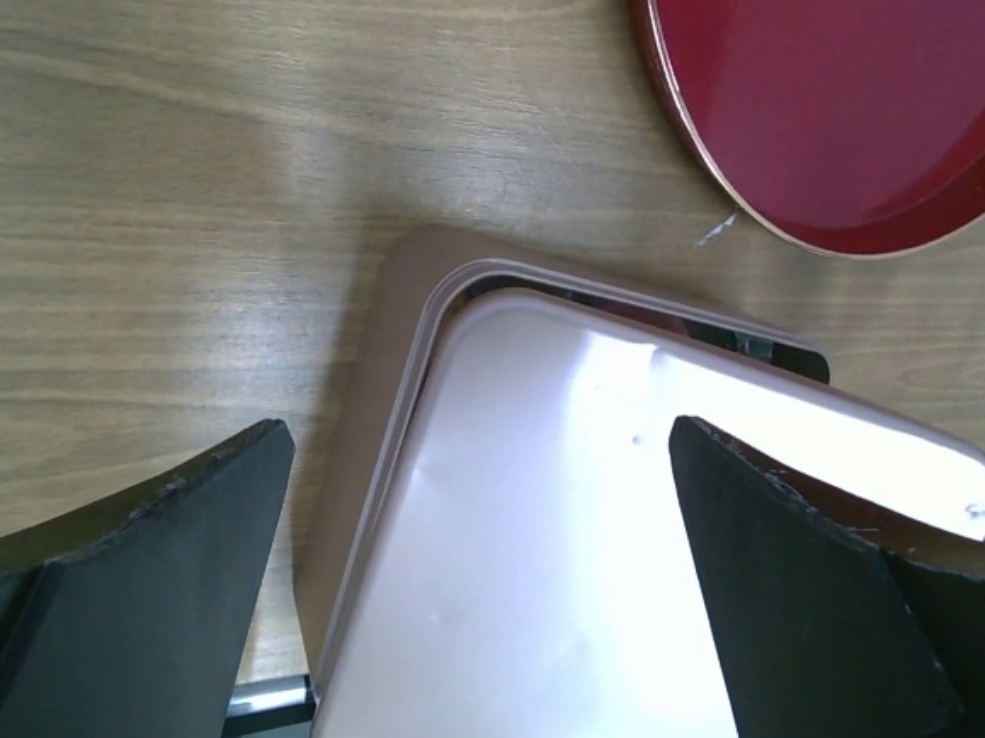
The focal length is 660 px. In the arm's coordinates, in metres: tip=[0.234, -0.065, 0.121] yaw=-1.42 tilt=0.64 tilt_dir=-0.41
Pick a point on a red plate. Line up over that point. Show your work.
Red plate: pixel (851, 116)
Where the gripper would land: (412, 349)
Error right in the picture ≈ 0.224 m
Error up in the picture ≈ 0.062 m
Picture right, in the arm's axes = (cos(yaw), sin(yaw)) = (cos(-1.42), sin(-1.42)) = (0.150, -0.989)
Picture up, in the arm's axes = (-sin(yaw), cos(yaw)) = (0.989, 0.150)
Move = error right × picture right + error up × picture up = 0.224 × (0.150, -0.989) + 0.062 × (0.989, 0.150) = (0.095, -0.212) m
Target = tip + move = (0.234, -0.065) + (0.095, -0.212) = (0.329, -0.277) m
Distance to move = √(0.095² + (-0.212)²) = 0.232 m
Lined up already (within 0.02 m)? 0.232 ≥ 0.02, so no
